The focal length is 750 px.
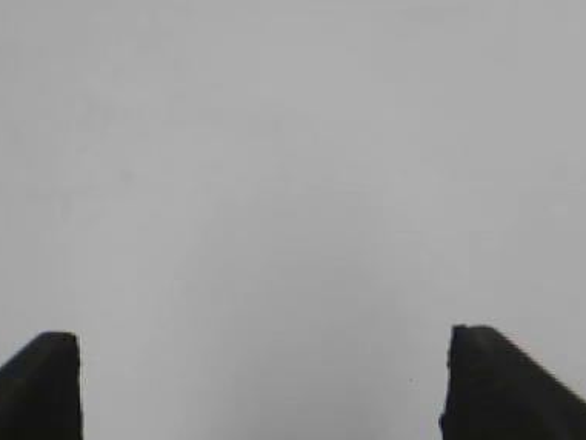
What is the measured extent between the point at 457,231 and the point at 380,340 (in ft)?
0.285

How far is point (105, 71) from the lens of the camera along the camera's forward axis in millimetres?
496

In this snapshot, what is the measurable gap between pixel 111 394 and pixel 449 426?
0.275 metres

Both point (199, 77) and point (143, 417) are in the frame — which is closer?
point (143, 417)

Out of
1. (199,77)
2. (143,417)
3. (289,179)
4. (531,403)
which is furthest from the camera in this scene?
(199,77)

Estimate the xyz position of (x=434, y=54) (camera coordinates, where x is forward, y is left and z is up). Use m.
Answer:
(0.526, -0.098, 0.114)

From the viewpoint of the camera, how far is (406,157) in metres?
0.468

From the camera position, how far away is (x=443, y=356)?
0.389 metres

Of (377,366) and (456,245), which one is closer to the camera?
(377,366)

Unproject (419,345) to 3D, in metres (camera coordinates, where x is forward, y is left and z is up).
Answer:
(0.392, -0.065, -0.065)

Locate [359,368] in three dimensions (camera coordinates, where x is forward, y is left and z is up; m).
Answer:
(0.382, -0.033, -0.075)

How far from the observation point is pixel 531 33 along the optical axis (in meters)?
0.546

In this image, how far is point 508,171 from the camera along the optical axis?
0.466m

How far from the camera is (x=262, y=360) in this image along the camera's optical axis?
0.381 m

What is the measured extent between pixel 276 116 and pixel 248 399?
19.2cm

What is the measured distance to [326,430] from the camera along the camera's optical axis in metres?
0.362

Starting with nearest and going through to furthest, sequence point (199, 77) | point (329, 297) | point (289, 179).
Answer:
point (329, 297)
point (289, 179)
point (199, 77)

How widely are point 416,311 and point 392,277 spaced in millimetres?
23

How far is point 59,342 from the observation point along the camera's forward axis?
11.0 centimetres

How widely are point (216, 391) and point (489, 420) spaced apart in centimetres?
28.1

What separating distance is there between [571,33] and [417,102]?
0.456 feet

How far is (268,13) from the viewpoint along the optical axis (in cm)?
54.2
